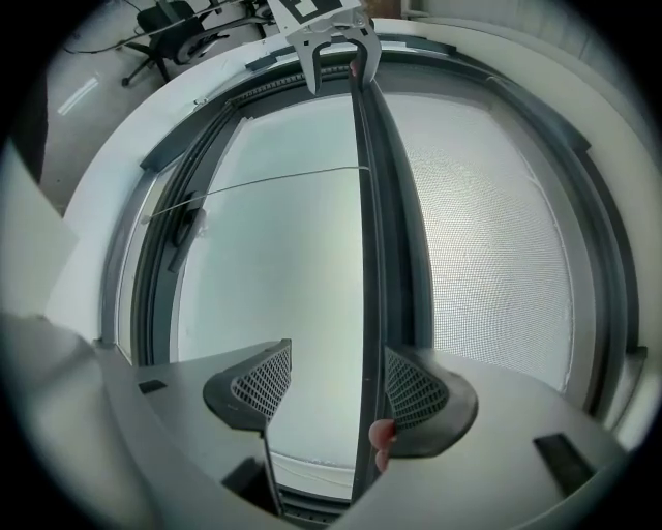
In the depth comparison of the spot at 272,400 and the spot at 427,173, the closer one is the spot at 272,400.
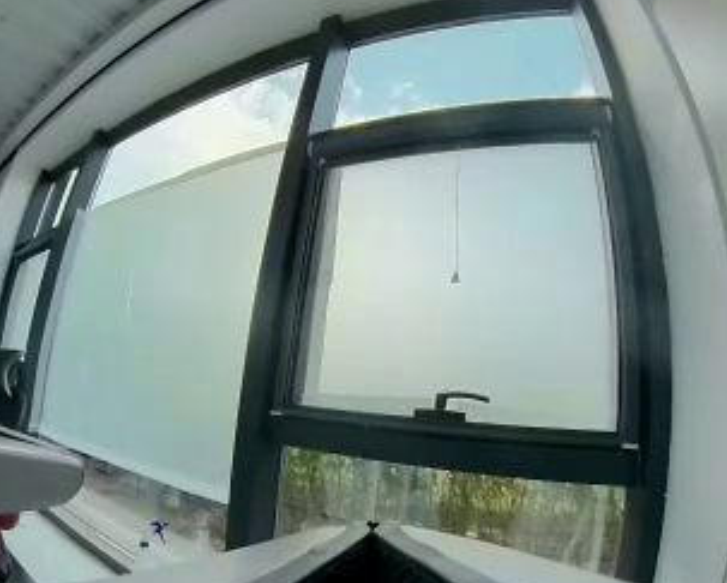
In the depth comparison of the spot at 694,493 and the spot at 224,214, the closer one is the spot at 694,493.
